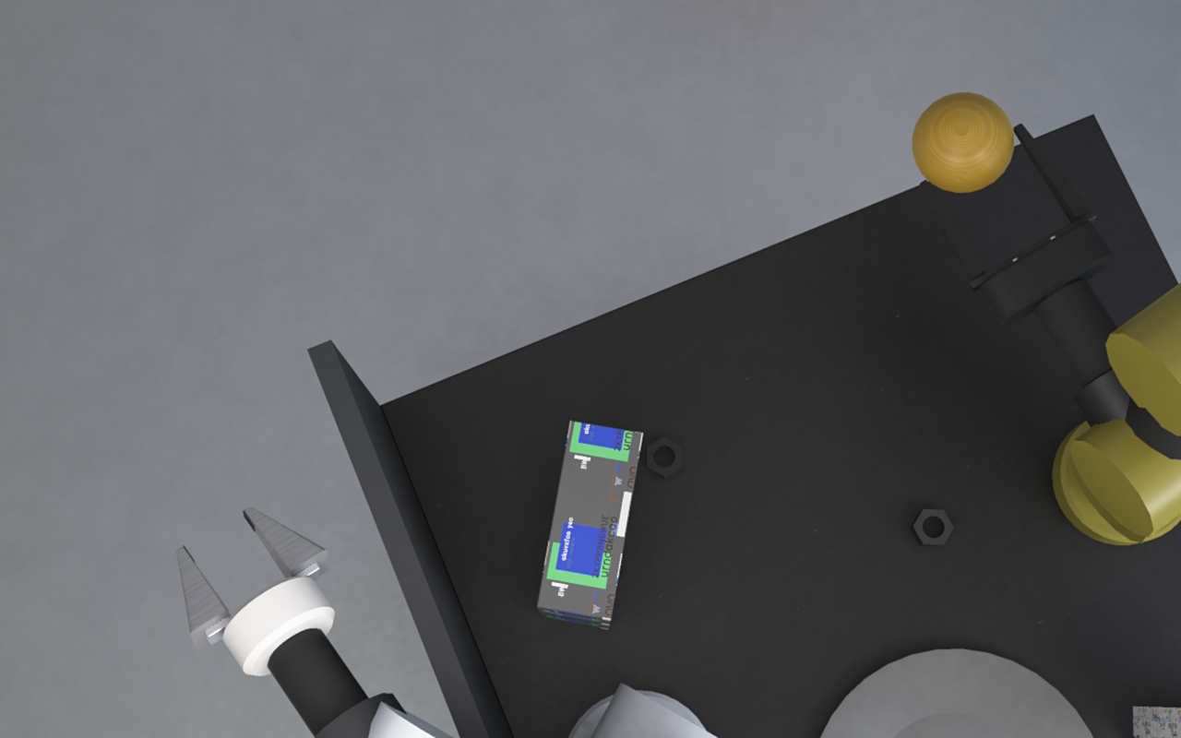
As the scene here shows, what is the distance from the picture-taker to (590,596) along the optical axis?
1.29 meters

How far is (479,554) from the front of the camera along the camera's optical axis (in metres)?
1.52

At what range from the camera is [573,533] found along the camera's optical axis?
4.281 feet

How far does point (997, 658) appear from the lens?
1.48 m

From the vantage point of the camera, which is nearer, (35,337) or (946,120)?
(946,120)

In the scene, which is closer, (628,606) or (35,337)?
(628,606)

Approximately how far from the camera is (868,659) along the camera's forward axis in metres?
1.50

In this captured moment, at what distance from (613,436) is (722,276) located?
30.6 centimetres

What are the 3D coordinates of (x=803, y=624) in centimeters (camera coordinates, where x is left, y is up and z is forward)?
(-19.3, -23.2, 150.7)

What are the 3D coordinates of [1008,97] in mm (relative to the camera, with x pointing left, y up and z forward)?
(-637, 415, 2527)

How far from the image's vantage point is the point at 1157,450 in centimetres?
124.8

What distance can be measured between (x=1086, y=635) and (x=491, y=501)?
55.6 cm

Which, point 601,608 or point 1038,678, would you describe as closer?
point 601,608

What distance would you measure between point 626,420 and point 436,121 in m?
1.10

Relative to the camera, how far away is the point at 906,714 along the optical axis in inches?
58.46

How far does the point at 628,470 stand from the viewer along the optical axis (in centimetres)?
131.4

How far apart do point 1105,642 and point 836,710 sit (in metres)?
0.26
